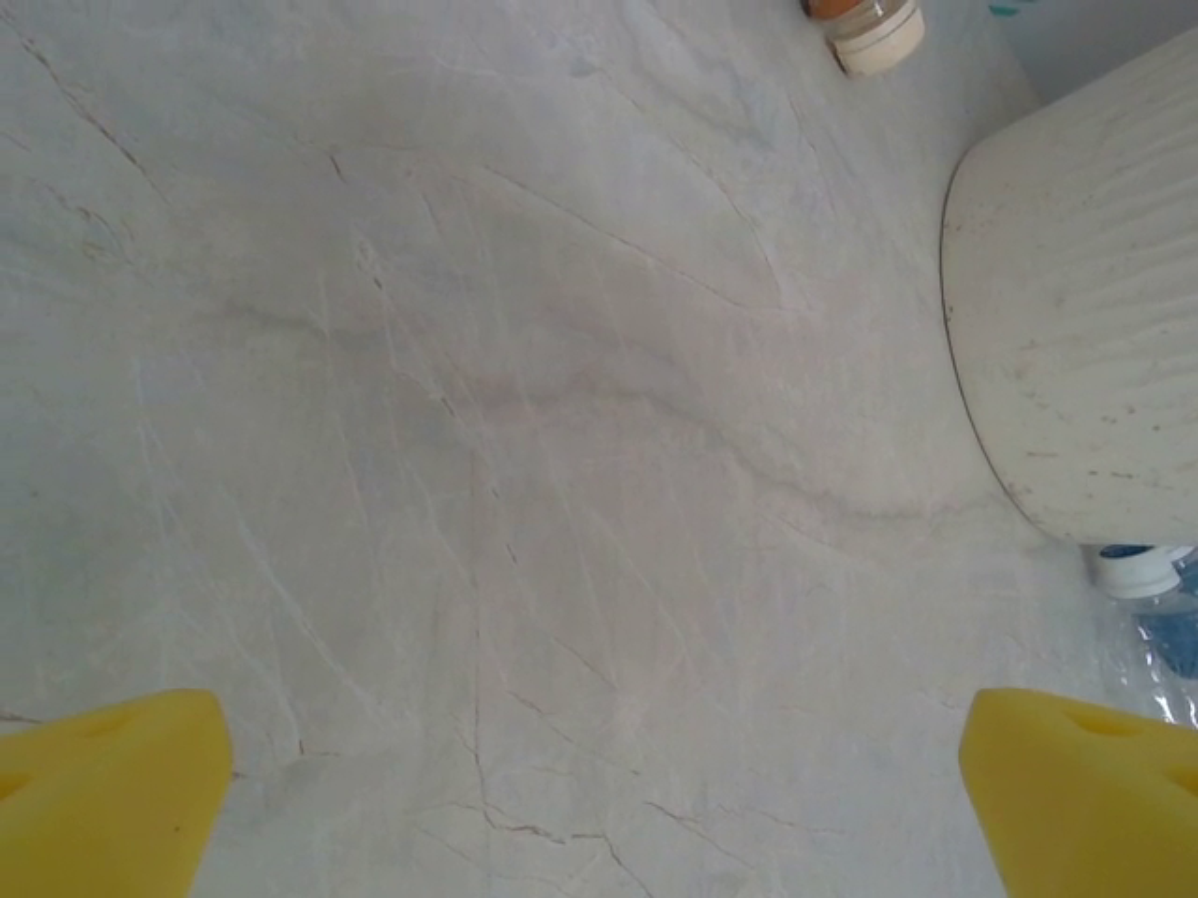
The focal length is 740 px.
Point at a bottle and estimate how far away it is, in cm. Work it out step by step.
Pixel: (871, 36)
Edge pixels: (826, 38), (921, 38)
Size in pixels = 921 − 826 = 95 px
Physical size ≈ 3.6 cm
Distance = focal length × physical size / size in pixels = 740 × 3.6 / 95 = 28.0 cm
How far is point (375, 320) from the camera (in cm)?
16.7
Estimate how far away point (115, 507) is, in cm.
13.2
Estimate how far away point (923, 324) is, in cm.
31.7
